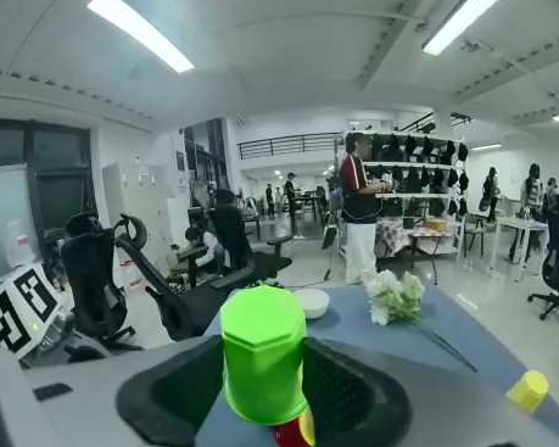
camera range to the spot at (155, 194): 267 centimetres.
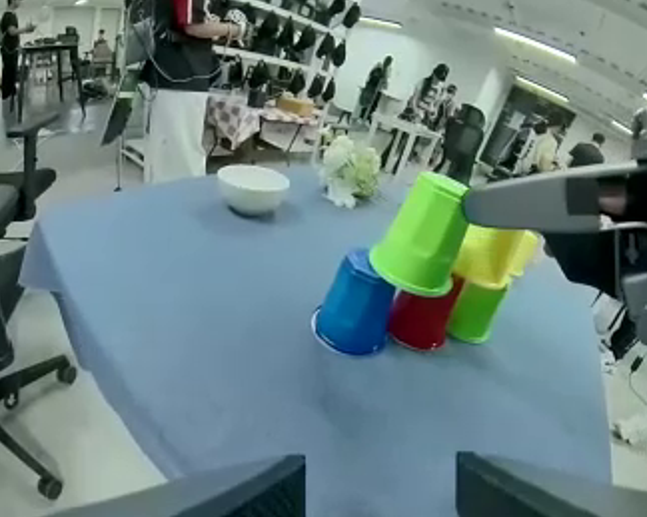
camera range to the spot at (634, 176): 10 centimetres.
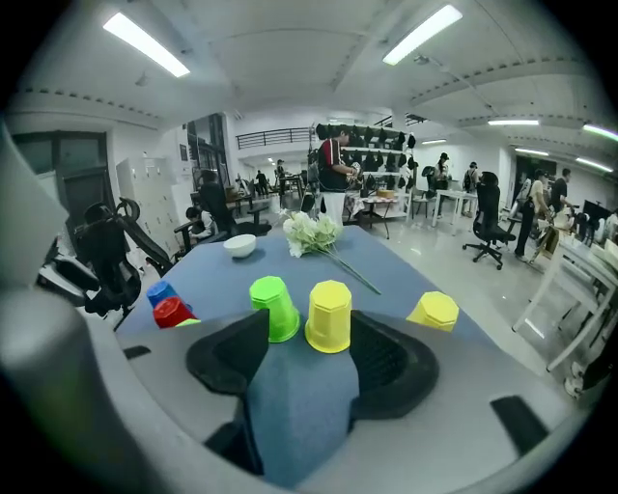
camera range to the spot at (290, 233): 41 centimetres.
